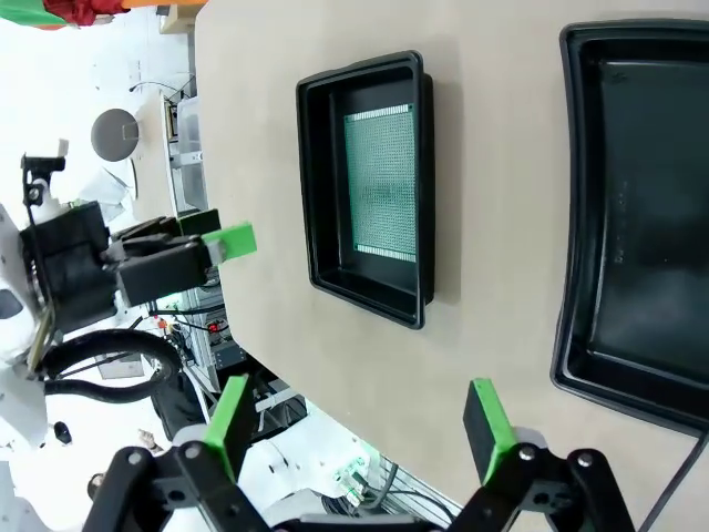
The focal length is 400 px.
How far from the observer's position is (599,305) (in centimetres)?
19.3

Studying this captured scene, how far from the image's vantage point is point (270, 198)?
46.3 centimetres

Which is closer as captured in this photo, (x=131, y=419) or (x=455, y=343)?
(x=455, y=343)

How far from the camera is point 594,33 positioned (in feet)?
0.440

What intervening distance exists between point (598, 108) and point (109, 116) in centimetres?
189.3

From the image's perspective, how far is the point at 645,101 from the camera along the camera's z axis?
146 millimetres

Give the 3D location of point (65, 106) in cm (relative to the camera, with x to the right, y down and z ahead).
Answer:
(-211.4, -124.1, 216.5)

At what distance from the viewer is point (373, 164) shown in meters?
0.312

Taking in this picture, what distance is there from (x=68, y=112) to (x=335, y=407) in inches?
118.89

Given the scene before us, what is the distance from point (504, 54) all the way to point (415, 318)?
0.611ft

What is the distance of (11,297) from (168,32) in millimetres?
3105

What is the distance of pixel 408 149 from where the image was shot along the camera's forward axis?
279 mm

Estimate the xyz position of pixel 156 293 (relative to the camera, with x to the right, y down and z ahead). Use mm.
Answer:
(-128, 11, 237)

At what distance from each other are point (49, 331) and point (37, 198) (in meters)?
0.089

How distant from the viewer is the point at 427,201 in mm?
263

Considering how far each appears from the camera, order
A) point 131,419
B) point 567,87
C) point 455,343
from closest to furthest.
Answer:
point 567,87 < point 455,343 < point 131,419

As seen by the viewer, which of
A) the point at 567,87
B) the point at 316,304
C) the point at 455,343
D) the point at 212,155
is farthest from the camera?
the point at 212,155

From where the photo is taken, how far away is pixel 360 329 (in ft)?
1.270

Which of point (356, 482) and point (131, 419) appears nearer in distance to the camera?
point (356, 482)

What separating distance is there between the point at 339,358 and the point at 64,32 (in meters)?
3.266

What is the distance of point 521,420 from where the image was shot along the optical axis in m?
0.259

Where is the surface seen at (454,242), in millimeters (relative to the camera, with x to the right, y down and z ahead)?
(71, -24, 271)

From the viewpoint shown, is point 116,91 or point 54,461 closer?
point 54,461
